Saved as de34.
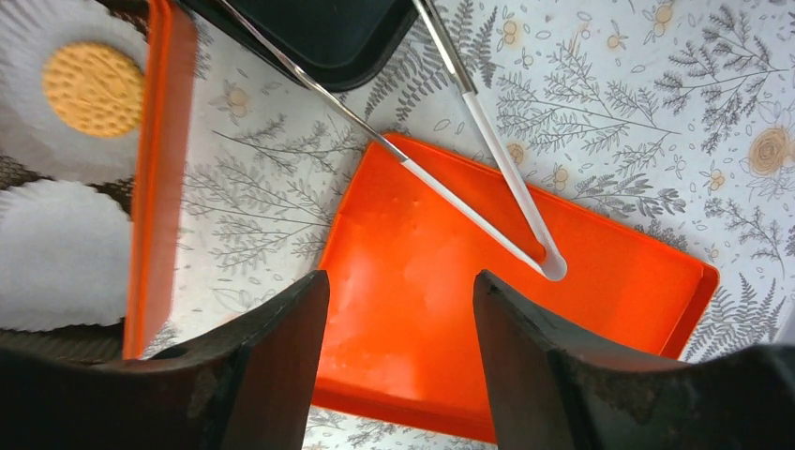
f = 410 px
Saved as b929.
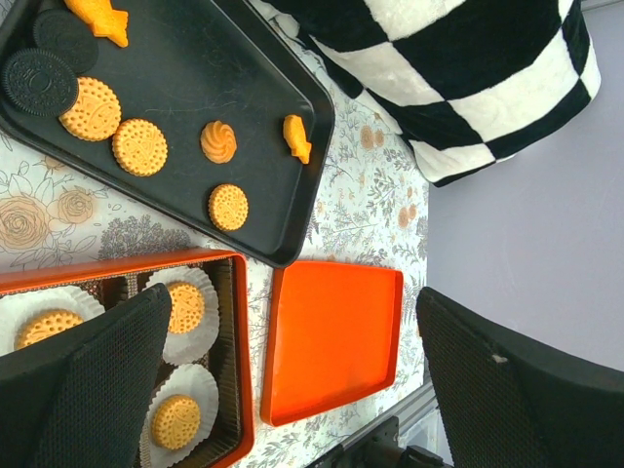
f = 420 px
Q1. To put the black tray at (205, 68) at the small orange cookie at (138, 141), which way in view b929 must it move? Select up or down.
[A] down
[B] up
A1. [A] down

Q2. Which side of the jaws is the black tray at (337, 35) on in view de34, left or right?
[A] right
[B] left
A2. [B] left

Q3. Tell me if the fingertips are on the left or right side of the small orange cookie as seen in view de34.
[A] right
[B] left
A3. [A] right

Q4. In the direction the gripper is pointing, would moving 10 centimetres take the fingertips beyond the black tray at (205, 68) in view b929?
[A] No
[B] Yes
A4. [A] No

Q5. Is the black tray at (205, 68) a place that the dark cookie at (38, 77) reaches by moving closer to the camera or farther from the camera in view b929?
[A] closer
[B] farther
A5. [B] farther

